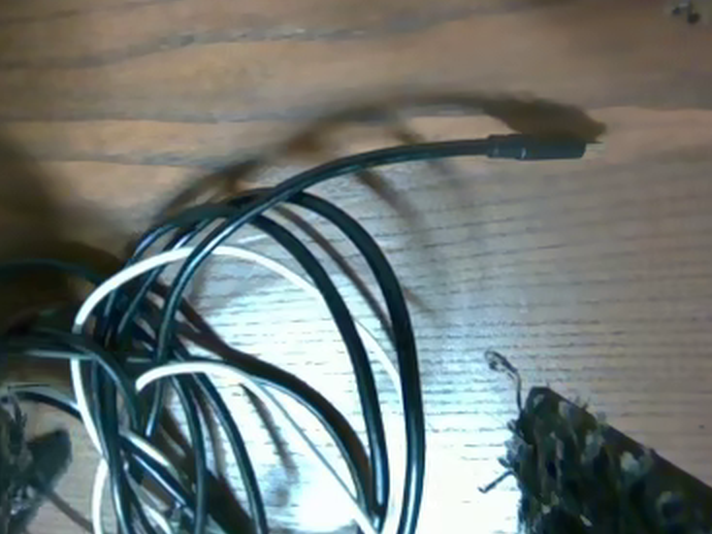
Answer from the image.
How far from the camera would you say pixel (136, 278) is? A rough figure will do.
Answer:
21 cm.
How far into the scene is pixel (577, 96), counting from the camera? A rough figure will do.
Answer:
19 cm.
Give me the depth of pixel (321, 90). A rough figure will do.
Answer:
19 cm.
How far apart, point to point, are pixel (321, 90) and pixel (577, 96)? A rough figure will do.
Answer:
7 cm.
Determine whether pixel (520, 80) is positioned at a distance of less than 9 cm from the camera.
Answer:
No.
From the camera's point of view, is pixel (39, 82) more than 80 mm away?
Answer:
Yes.
